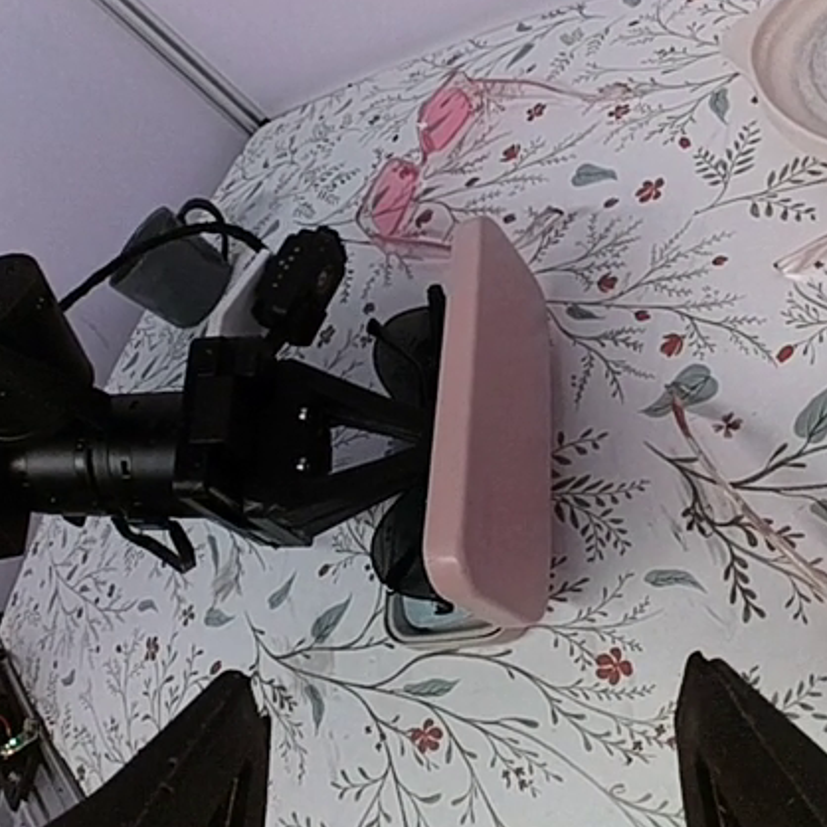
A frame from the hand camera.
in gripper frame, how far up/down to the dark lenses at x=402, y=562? Move 4.0 inches down.
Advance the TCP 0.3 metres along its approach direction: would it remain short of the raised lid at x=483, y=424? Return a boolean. false
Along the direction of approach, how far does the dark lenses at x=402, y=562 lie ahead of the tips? 5.7 inches from the fingertips.
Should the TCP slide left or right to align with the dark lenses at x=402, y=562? I'd say left.
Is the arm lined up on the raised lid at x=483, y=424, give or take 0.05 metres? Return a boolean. true
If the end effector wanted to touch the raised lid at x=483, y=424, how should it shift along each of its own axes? Go 0.3 inches right, 1.1 inches down and 5.2 inches forward.
